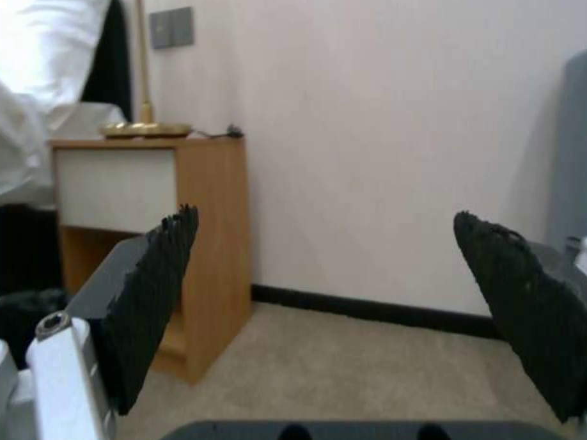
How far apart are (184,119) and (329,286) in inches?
26.65

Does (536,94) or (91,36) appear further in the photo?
(91,36)

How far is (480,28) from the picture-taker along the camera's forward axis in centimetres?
80.0

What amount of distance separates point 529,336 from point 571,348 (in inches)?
0.51

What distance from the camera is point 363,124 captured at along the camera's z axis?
3.045 ft

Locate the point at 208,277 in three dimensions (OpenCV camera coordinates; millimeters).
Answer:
(-216, 109, 801)

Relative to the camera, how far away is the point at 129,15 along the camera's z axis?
3.721 ft

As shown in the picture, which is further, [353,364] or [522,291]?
[353,364]

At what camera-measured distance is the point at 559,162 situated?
732 mm

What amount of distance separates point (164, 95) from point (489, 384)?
1.204 m

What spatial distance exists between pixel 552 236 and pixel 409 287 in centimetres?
36.3

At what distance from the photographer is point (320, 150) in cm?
98.0

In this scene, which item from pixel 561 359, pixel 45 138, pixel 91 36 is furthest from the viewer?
pixel 91 36

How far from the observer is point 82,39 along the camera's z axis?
101.9cm

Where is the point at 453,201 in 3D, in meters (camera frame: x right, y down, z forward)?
(0.454, -0.039, 0.871)

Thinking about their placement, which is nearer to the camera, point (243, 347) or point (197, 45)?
point (243, 347)

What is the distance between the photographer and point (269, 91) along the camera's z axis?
1011 millimetres

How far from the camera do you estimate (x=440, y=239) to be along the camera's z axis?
896 millimetres

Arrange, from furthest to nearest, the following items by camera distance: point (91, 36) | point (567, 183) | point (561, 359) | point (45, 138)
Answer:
point (91, 36)
point (45, 138)
point (567, 183)
point (561, 359)

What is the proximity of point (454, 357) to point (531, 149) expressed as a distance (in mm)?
454

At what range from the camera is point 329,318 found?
39.69 inches

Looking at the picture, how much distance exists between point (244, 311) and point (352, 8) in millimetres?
756

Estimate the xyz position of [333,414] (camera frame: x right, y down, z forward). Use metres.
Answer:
(0.087, 0.316, 0.675)
